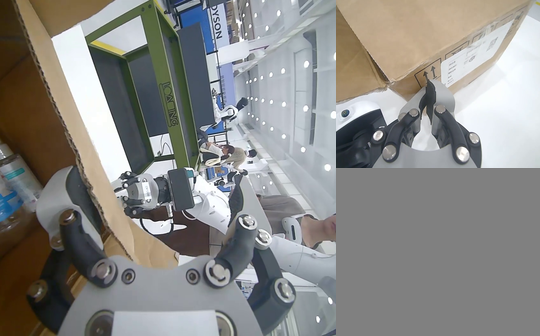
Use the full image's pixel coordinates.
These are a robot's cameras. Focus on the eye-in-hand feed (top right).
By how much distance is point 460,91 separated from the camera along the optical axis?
240mm

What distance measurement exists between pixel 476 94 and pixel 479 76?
0.051 m

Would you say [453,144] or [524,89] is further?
[524,89]

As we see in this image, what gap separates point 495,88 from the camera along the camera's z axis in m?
0.235

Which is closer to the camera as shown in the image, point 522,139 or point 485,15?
point 485,15

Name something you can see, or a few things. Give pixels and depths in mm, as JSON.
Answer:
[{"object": "white table", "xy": [504, 115], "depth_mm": 207}]

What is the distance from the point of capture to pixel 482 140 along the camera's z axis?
0.190m

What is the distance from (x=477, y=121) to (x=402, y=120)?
17.9cm

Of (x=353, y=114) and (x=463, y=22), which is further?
(x=353, y=114)

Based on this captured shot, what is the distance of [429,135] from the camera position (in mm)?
198

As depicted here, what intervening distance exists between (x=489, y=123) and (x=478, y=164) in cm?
17.0

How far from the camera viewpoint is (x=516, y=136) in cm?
18.8

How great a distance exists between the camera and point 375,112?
1.767 feet

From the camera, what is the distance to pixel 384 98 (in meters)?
0.245

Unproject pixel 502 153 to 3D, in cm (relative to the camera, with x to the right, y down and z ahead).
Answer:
(12.2, 13.0, 17.8)

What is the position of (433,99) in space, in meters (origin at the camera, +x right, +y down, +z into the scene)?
(-0.007, 0.017, 0.103)

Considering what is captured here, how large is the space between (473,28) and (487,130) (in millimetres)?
190

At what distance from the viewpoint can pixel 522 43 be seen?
0.947 ft
